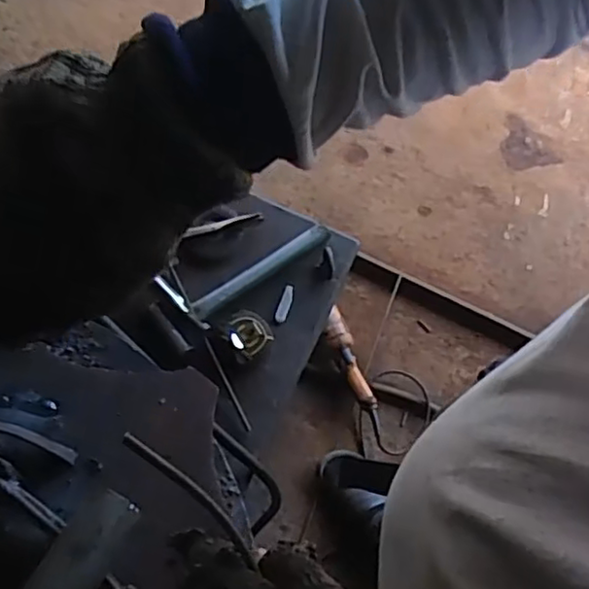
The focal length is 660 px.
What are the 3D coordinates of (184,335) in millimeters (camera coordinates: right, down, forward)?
(-127, 48, 755)

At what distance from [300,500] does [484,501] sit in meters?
0.988

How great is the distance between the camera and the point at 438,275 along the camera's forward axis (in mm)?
1465

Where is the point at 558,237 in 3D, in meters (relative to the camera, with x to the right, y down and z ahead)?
(0.625, -0.135, 1.571)

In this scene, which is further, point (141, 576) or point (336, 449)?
point (336, 449)

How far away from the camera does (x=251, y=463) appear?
2.298ft

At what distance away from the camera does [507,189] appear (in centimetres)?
166.8

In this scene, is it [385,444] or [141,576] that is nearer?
[141,576]

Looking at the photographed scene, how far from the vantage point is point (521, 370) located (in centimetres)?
30.1

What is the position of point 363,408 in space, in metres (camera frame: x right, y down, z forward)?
(0.133, 0.222, 1.278)

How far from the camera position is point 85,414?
0.417 m

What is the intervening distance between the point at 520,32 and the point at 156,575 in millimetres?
341

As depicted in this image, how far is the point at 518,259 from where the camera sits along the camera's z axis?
1.510 meters

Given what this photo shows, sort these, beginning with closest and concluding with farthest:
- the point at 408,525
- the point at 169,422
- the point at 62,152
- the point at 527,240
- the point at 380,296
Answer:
1. the point at 62,152
2. the point at 408,525
3. the point at 169,422
4. the point at 380,296
5. the point at 527,240

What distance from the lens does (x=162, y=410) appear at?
16.76 inches

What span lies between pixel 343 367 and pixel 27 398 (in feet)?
3.041

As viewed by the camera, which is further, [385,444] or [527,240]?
[527,240]

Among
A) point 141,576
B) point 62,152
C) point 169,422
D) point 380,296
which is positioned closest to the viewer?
point 62,152

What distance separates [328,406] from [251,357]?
0.573m

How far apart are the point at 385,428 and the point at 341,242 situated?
1.882ft

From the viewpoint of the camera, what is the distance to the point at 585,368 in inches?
10.66

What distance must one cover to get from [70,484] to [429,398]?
1011mm

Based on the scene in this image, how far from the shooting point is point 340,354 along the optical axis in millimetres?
1287
